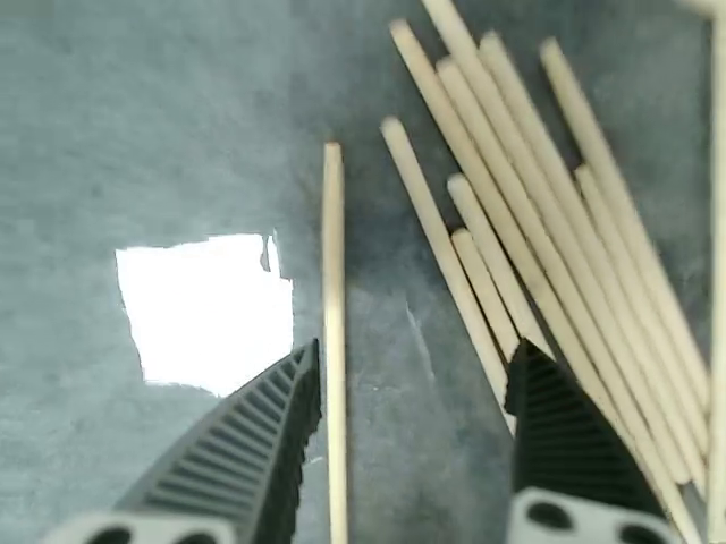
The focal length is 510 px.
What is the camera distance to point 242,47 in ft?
0.419

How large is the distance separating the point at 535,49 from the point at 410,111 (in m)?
0.034

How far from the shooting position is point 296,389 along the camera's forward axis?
0.108m

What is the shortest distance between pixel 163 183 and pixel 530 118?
97 mm

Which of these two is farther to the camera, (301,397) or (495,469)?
(495,469)

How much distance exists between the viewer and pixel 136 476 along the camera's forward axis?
169mm

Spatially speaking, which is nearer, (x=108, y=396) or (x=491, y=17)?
(x=491, y=17)

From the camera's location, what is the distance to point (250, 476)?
3.31 inches

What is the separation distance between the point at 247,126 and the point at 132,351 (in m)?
0.076

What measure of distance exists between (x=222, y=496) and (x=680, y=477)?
15.7 cm

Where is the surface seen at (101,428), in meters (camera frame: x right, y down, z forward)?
(-0.082, 0.049, 0.162)

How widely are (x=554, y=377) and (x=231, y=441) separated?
6.6cm

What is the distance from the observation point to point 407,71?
0.130 m

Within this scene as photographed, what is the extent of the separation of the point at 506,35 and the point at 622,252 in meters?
0.065

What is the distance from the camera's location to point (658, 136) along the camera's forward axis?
0.446 ft

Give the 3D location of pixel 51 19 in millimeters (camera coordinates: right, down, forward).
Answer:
(-76, -62, 125)

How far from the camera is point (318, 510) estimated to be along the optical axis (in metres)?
0.175

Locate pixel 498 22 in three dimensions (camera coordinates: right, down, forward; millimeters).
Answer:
(34, -62, 127)

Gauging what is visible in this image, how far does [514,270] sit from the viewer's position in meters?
0.146

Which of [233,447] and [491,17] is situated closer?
[233,447]

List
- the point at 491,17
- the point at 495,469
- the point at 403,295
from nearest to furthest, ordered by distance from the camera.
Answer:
the point at 491,17 < the point at 403,295 < the point at 495,469

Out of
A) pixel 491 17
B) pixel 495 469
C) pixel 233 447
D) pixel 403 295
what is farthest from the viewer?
pixel 495 469

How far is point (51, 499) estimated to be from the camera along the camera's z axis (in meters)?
0.171
